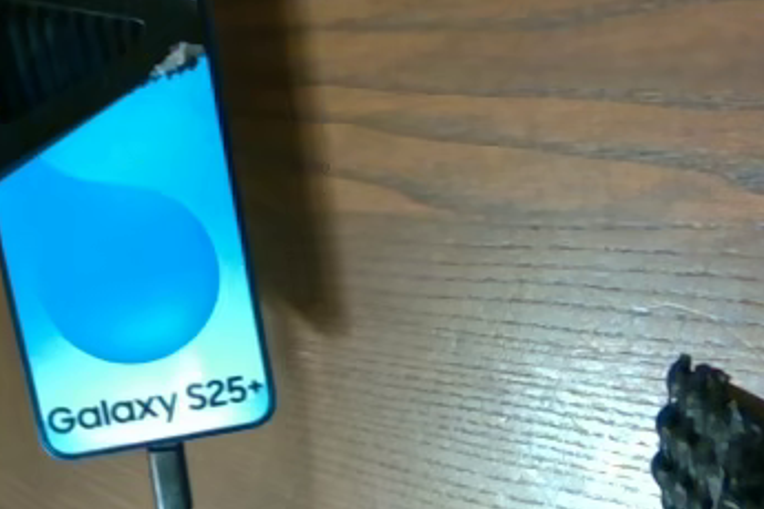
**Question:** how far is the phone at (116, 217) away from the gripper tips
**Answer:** 131 mm

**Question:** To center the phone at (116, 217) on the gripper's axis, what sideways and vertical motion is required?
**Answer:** left: 49 mm and down: 22 mm

